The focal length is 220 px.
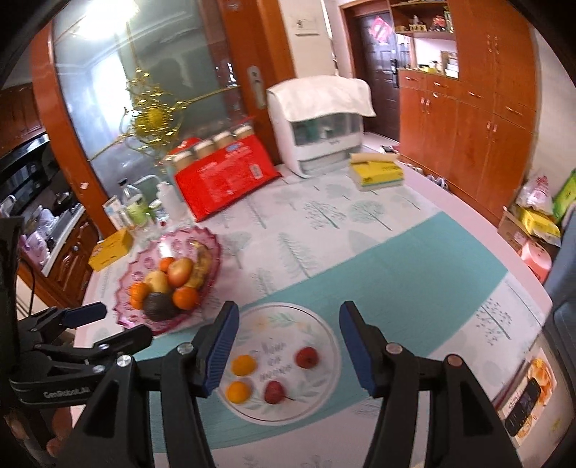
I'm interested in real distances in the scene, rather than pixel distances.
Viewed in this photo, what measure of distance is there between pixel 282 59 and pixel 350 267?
2.194 ft

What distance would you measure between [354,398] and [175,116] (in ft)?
2.761

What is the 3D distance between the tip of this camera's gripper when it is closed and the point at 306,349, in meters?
0.186

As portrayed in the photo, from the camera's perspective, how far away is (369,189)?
55.0cm

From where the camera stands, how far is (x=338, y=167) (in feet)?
2.162

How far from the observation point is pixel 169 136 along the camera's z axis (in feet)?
1.921

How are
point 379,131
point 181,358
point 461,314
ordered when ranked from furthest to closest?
point 379,131
point 461,314
point 181,358

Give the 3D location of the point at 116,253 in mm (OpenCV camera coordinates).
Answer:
(-564, 20, 558)

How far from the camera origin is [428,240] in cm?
39.6

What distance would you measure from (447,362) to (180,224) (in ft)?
2.295

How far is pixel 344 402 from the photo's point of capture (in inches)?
9.31

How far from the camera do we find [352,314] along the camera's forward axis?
0.102 m

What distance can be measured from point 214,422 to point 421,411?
0.974ft

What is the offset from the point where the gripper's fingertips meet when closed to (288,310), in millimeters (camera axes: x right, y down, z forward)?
(-1, 69, 229)

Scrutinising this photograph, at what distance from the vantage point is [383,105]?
2419 mm

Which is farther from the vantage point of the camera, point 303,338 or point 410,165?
point 410,165

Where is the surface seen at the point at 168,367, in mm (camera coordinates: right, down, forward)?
(-43, 43, 62)

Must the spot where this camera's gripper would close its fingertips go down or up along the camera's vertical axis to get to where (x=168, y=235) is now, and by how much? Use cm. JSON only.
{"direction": "up", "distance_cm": 6.5}

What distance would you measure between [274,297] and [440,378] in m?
0.338

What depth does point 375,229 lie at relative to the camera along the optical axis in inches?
17.70

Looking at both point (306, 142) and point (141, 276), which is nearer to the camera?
point (141, 276)

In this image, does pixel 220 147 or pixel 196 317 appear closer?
pixel 196 317

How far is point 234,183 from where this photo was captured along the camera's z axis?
0.592 metres

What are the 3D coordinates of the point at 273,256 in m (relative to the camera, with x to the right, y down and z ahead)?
(-0.033, 0.019, 0.452)

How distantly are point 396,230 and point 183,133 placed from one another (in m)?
0.701

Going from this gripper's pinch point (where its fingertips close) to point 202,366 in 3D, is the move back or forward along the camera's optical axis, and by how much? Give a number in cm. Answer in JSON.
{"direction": "back", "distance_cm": 6.2}

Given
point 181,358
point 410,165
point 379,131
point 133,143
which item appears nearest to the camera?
point 181,358
